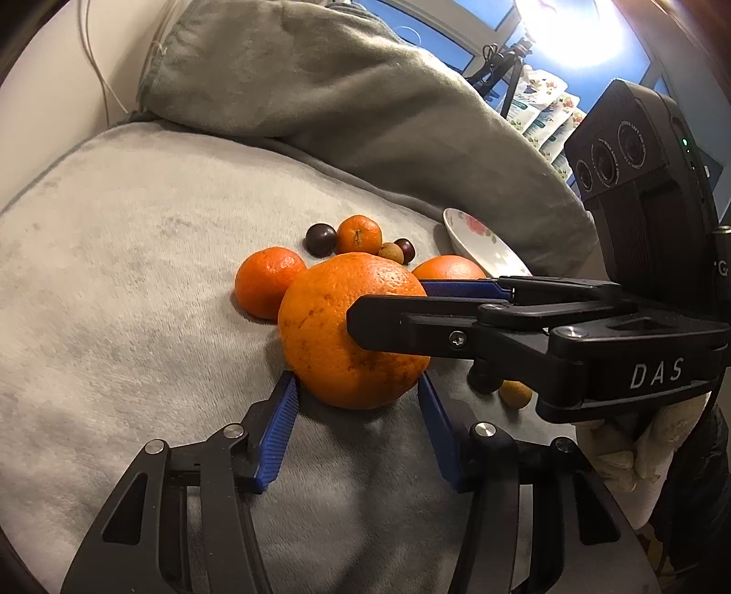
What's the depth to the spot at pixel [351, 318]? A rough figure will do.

95 mm

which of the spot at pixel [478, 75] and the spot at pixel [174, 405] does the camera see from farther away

the spot at pixel [478, 75]

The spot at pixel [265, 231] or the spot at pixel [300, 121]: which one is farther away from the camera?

the spot at pixel [300, 121]

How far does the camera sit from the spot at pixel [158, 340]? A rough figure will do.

104 mm

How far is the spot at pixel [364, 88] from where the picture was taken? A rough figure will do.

248 mm

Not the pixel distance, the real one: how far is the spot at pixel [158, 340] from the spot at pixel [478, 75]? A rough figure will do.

530 mm

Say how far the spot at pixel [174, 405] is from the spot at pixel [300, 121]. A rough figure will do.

309 mm

